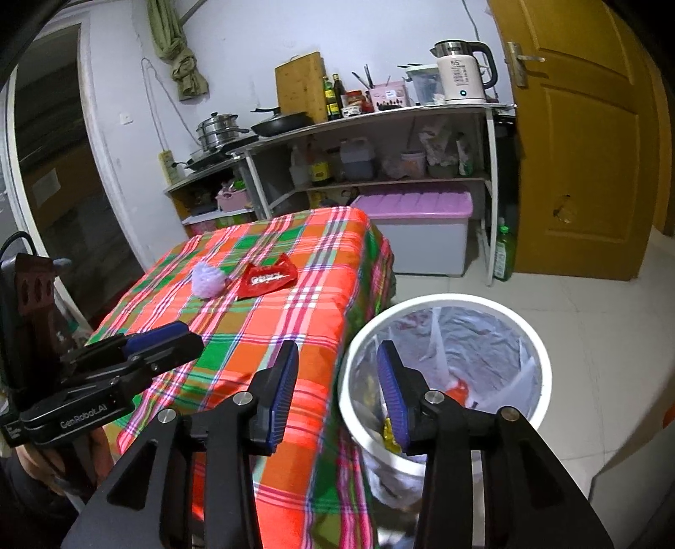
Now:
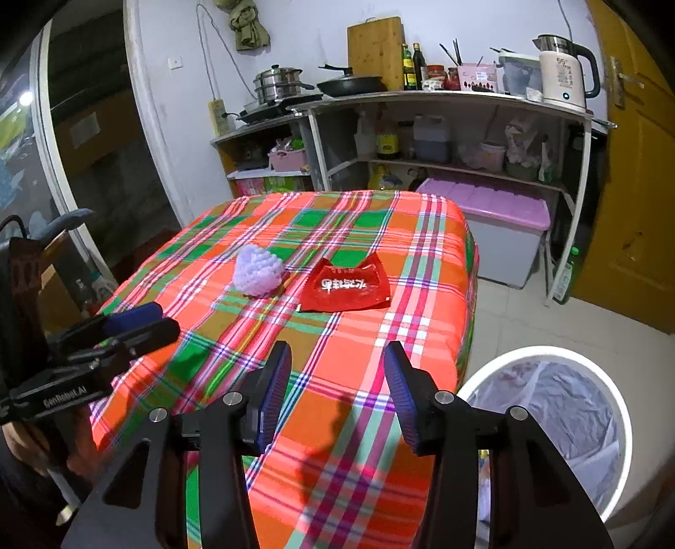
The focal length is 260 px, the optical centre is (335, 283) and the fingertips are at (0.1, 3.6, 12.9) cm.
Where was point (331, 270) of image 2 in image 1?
[255, 270]
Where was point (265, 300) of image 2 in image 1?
[215, 300]
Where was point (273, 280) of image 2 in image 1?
[219, 284]
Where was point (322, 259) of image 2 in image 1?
[249, 264]
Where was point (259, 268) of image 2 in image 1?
[207, 276]
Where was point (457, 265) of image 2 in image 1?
[350, 251]
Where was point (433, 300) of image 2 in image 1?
[326, 275]
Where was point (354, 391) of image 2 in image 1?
[270, 337]
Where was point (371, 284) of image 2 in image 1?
[284, 274]
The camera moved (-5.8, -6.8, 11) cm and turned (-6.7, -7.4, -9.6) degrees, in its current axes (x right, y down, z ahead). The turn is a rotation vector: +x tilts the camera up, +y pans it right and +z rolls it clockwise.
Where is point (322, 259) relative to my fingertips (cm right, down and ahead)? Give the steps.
Match in image 1: (249, 264)
Lens distortion: too large to triangulate
Depth by eye ≈ 28.2 cm
Right of the camera = (x − centre x) × depth / focal length = (322 − 335) × 28.2 / 260 = -1.4 cm
Down from the camera = (y − centre y) × depth / focal length = (259 − 283) × 28.2 / 260 = -2.6 cm
Offset = (right, down, depth) − fingertips = (-1.4, -2.6, 28.2) − (0.1, 3.6, 12.9) = (-1.5, -6.2, 15.3) cm
Between the fingers? no
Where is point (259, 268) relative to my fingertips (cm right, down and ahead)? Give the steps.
Match in image 1: (207, 276)
Lens distortion: too large to triangulate
Depth by eye ≈ 27.8 cm
Right of the camera ≈ -8.4 cm
Down from the camera ≈ -1.7 cm
Offset = (right, down, depth) − fingertips = (-8.4, -1.7, 27.8) − (0.1, 3.6, 12.9) = (-8.5, -5.3, 14.9) cm
Between the fingers? no
